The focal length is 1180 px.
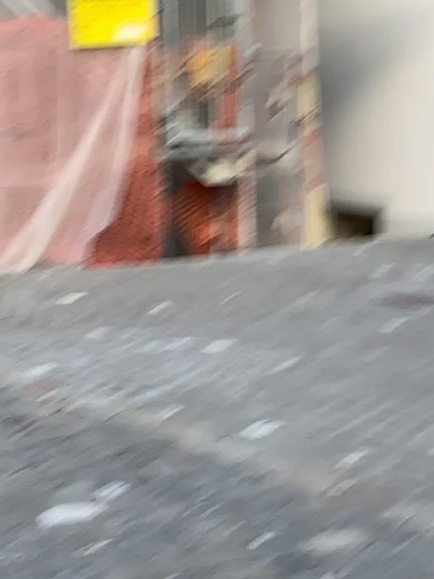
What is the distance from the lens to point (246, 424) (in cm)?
452

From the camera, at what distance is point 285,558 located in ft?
10.4

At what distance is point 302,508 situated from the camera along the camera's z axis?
3.58m

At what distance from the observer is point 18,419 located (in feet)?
15.1

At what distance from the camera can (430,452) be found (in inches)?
162
